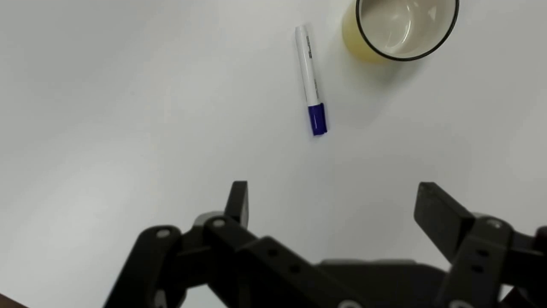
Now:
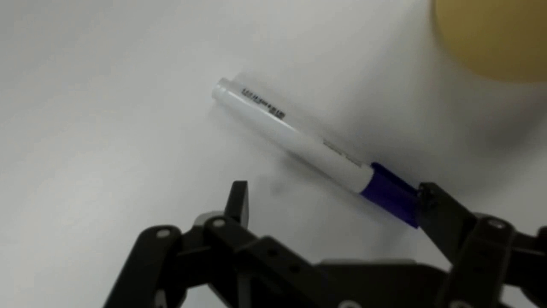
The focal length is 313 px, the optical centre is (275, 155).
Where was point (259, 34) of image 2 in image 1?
[267, 50]
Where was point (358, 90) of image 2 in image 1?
[314, 70]
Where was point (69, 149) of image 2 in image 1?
[181, 116]
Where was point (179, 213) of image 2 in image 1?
[239, 139]
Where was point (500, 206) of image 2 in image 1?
[382, 113]
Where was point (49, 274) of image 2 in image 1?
[175, 181]
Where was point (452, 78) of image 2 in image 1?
[353, 60]
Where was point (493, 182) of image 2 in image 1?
[377, 103]
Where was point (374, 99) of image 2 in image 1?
[322, 73]
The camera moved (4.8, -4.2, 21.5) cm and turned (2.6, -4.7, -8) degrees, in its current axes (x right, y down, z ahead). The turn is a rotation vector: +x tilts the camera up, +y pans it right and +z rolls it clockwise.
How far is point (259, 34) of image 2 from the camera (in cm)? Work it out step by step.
Same point in image 1: (267, 50)
Lens distortion: small
Without the rotation = (267, 50) rotated by (-2.6, 4.7, 8) degrees = (306, 67)
Shift in x = 306 - 259 = 47 px
Pixels from centre = 306 - 275 = 31 px
Depth = (focal length * move right - pixels from centre * move ahead) / shift = (313 * 4.8 - 31 * 21.5) / 47 = (1502.4 - 666.5) / 47 = 835.9 / 47 = 17.8 cm
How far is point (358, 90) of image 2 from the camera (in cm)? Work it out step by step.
Same point in image 1: (314, 70)
Lens distortion: small
Without the rotation = (314, 70) rotated by (-2.6, 4.7, 8) degrees = (350, 92)
Shift in x = 350 - 358 = -8 px, too small to triangulate
Estimated depth ≈ 17.4 cm
